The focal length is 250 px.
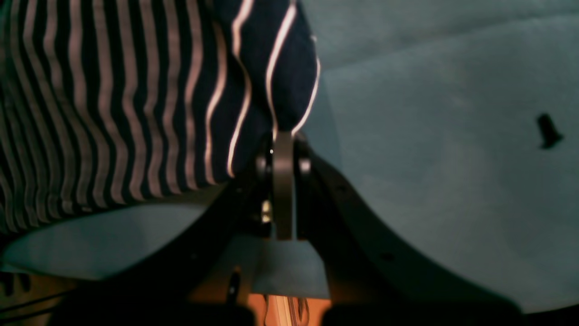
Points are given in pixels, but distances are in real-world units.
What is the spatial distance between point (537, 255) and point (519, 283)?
0.73 inches

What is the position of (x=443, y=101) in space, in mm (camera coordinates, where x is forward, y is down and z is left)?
(154, -39, -96)

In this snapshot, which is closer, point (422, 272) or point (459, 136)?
point (422, 272)

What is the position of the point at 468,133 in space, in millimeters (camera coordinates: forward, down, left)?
(149, -18, -108)

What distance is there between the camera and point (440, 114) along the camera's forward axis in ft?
0.507

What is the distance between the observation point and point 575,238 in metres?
0.130

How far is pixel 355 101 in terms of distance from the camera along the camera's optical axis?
6.80 inches

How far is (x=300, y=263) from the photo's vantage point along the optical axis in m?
0.180

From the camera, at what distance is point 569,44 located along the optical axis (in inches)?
5.26

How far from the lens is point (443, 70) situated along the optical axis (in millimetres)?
155

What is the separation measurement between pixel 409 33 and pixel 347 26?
42mm

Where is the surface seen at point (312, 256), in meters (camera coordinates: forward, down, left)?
(0.176, 0.066, -0.016)

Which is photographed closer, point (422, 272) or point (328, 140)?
point (422, 272)

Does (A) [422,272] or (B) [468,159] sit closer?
(A) [422,272]

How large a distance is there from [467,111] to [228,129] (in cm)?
15.3

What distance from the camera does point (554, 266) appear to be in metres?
0.132

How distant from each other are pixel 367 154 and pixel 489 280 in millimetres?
100

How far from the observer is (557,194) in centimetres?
13.3

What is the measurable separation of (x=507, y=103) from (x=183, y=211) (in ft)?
0.760

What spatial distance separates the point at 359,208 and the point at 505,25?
6.32 inches

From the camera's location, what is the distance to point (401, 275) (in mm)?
51
